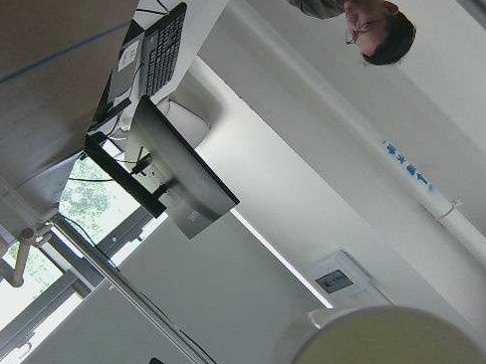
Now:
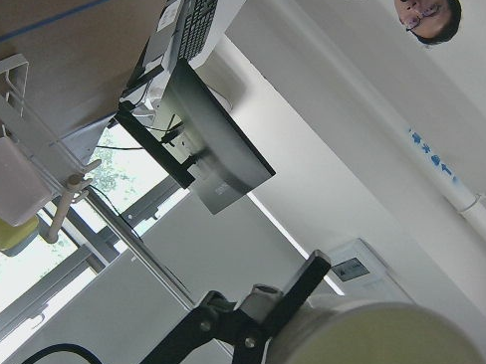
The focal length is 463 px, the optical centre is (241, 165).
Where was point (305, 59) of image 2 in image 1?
[279, 77]
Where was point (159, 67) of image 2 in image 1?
[127, 100]
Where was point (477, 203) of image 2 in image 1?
[454, 210]
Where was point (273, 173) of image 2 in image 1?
[237, 201]
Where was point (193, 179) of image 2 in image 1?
[164, 208]
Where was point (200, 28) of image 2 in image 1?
[166, 59]
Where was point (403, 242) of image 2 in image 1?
[384, 252]
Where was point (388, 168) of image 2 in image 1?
[366, 180]
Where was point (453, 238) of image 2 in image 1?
[432, 245]
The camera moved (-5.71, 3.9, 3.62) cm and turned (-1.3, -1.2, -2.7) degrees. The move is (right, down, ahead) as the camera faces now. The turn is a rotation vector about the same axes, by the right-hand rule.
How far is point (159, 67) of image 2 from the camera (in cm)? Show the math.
Same point in image 1: (127, 100)
Lens distortion: small
With the camera's turn undone = (127, 100) rotated by (1.3, 1.2, 2.7) degrees = (140, 85)
Disparity in x = 140 - 159 = -19 px
Pixels from centre = 140 - 241 = -101 px
Depth = (focal length * move right - pixels from centre * move ahead) / disparity = (463 * (-5.71) - (-101) * 3.62) / (-19) = (-2643.73 - (-365.62)) / (-19) = -2278.11 / (-19) = 119.9 cm
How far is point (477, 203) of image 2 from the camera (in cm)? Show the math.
Same point in image 1: (454, 210)
Lens distortion: small
With the camera's turn undone = (454, 210) rotated by (1.3, 1.2, 2.7) degrees = (463, 210)
Disparity in x = 463 - 477 = -14 px
Pixels from centre = 463 - 241 = 222 px
Depth = (focal length * move right - pixels from centre * move ahead) / disparity = (463 * (-5.71) - 222 * 3.62) / (-14) = (-2643.73 - 803.64) / (-14) = -3447.37 / (-14) = 246.2 cm
